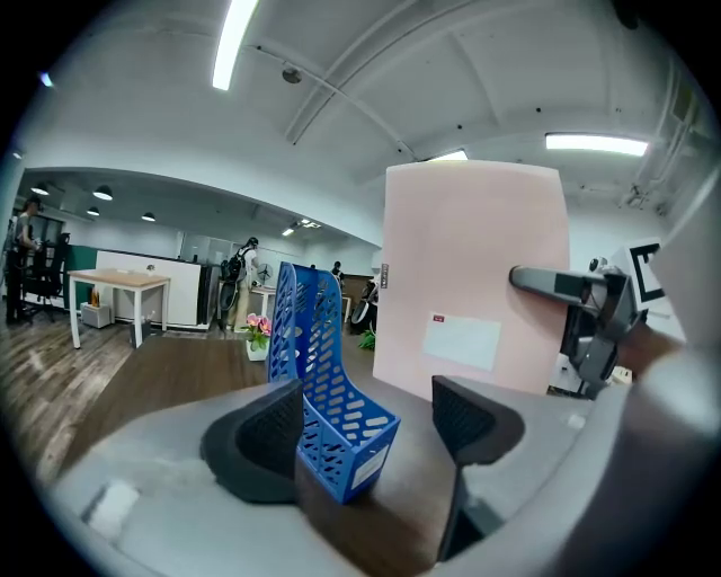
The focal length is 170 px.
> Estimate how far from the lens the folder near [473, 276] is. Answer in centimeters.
Its depth is about 19.5 cm.
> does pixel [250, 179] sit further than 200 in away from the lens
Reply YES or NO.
NO
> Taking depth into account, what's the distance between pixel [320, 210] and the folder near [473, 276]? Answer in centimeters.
I get 323.4 cm.
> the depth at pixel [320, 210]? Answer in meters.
2.869 m, roughly.
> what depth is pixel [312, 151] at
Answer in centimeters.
It's about 252.0 cm away.
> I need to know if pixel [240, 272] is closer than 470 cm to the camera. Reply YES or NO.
YES
